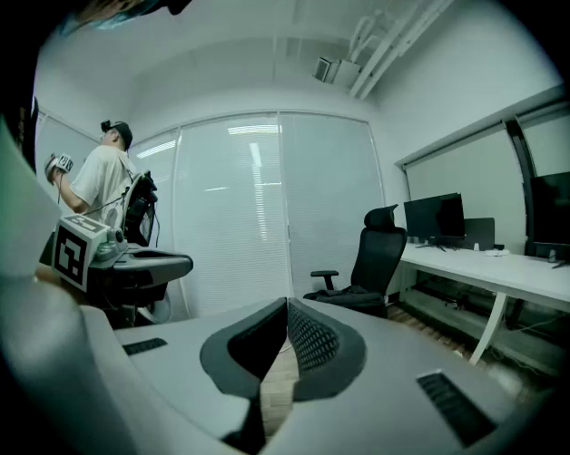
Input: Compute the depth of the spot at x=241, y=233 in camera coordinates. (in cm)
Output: 136 centimeters
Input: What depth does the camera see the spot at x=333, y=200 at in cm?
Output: 144 centimeters
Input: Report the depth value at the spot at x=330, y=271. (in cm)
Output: 119 centimeters
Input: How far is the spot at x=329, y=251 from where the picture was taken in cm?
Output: 143 centimeters
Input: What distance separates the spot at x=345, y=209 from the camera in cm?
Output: 145 centimeters
